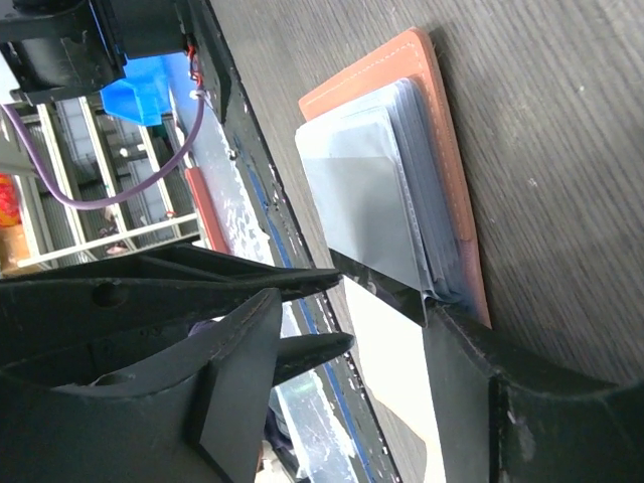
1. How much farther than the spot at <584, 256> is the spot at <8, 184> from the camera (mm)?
3226 millimetres.
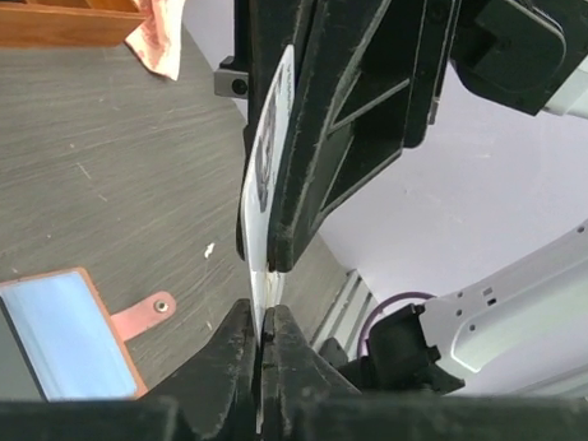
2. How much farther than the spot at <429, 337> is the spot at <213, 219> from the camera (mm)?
93 millimetres.
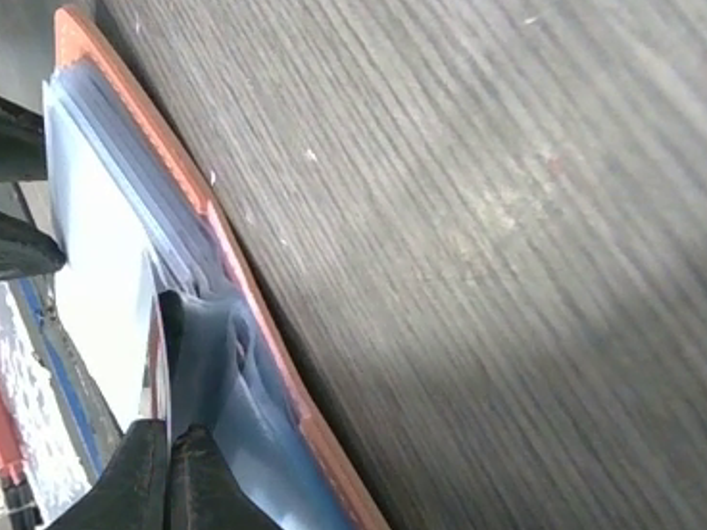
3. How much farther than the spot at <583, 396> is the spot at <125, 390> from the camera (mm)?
102 millimetres.
